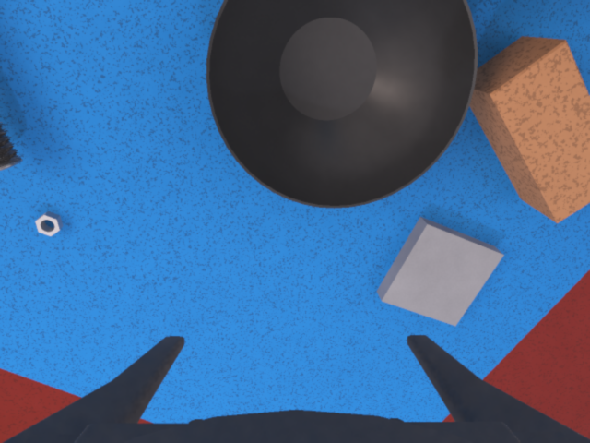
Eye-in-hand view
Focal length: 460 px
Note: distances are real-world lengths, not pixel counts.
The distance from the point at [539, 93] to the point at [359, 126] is 7.4 centimetres.
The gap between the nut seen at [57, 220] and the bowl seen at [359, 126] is 9.7 centimetres.
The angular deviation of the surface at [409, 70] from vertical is 47°.
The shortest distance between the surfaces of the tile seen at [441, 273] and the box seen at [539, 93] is 2.9 centimetres.
